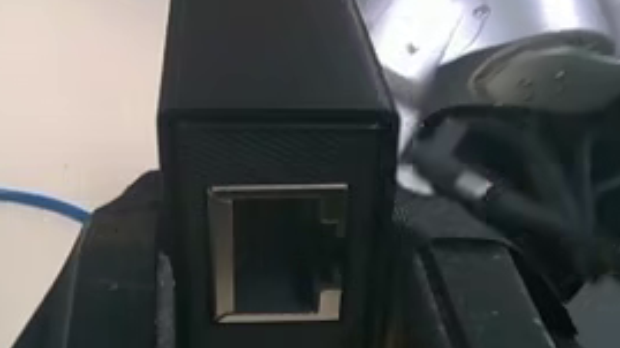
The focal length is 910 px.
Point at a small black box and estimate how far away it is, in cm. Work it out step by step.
Position in the image: (275, 104)
Endpoints: (171, 252), (388, 252)
Size in pixels = 388 − 171 = 217 px
Actual size ≈ 1.9 cm
Depth = focal length × actual size / size in pixels = 910 × 1.9 / 217 = 8.0 cm
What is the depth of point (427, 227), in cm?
7.8
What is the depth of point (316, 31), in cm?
9.2
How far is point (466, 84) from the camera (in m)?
0.327
